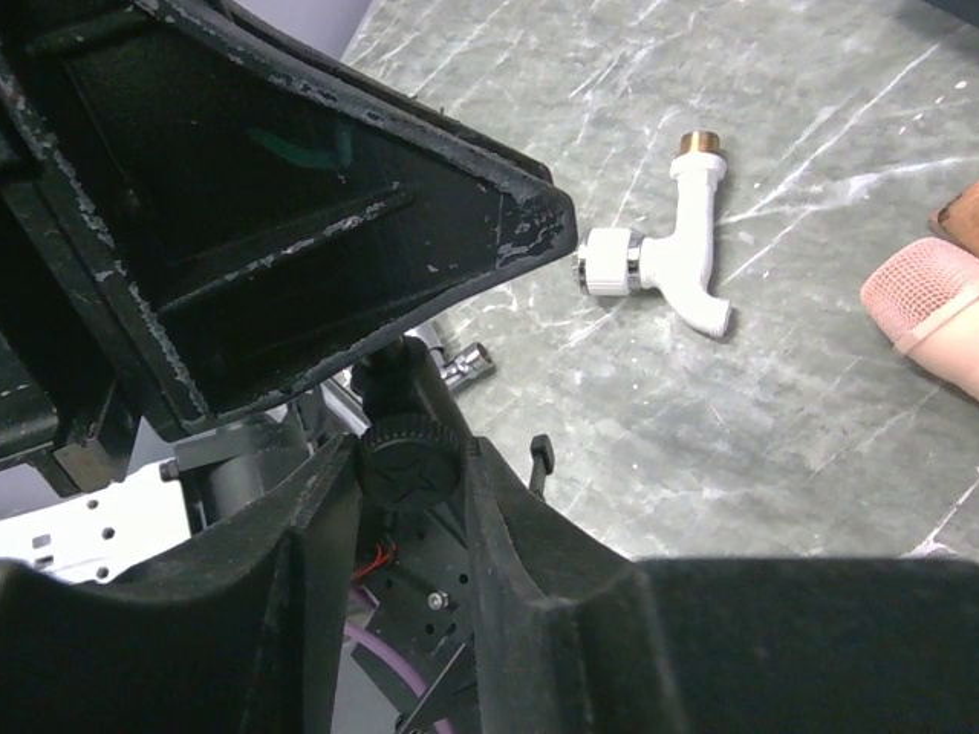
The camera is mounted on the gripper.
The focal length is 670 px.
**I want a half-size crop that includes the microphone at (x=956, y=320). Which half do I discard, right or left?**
left

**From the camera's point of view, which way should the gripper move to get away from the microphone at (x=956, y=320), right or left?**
left

